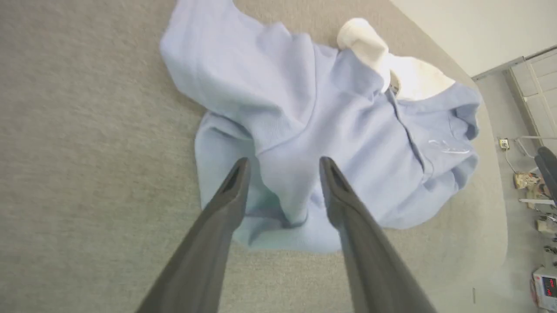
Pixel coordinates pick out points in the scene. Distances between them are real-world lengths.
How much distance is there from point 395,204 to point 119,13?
0.28 meters

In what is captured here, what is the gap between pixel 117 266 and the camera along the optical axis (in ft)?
0.41

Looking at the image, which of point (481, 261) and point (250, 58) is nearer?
point (250, 58)

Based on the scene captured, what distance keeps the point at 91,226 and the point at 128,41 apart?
0.12 metres

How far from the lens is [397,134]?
0.22 m

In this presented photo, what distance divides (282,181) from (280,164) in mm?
11

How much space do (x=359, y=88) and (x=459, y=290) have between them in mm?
346

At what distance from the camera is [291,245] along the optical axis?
140 millimetres

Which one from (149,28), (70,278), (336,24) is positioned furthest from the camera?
(336,24)

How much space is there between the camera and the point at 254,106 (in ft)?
0.48

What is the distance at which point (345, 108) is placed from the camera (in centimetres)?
19.5

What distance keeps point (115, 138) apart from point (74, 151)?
0.02 meters

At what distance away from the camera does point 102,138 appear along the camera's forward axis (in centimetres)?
12.7

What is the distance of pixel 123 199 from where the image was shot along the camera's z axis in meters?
0.13

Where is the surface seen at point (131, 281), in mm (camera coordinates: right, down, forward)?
(-92, 84, 128)

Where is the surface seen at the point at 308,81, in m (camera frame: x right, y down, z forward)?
(0.026, -0.056, 0.179)

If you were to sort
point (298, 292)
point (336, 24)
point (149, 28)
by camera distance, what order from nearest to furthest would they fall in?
1. point (149, 28)
2. point (298, 292)
3. point (336, 24)

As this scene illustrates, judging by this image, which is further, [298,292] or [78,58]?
[298,292]

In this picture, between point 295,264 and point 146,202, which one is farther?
point 295,264

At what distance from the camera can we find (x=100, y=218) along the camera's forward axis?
4.85 inches

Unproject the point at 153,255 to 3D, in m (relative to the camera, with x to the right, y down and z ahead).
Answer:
(-0.080, 0.070, 0.134)

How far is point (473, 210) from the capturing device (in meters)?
0.35

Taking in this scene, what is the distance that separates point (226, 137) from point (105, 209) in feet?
0.29
